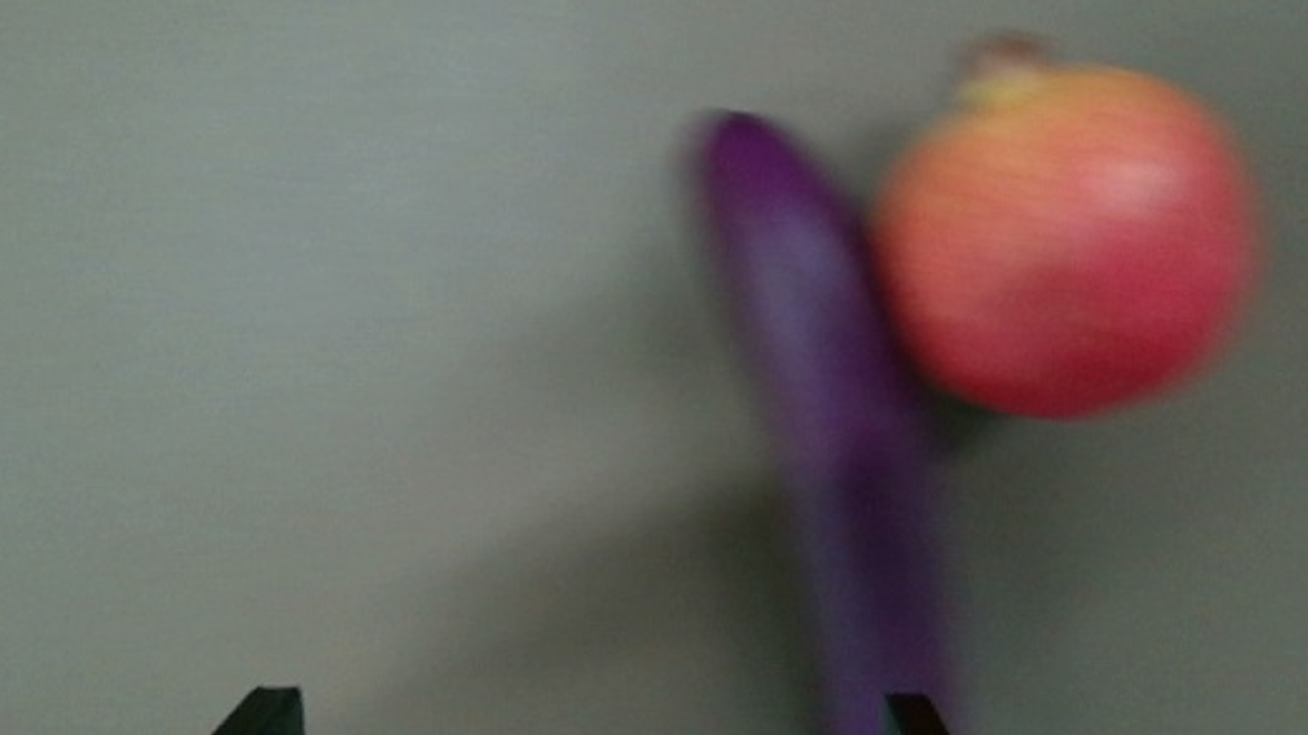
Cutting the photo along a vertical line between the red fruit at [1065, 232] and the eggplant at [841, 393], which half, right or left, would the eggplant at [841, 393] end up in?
Left
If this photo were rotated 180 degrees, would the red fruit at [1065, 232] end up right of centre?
No
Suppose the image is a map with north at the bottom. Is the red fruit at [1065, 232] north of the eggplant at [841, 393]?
No
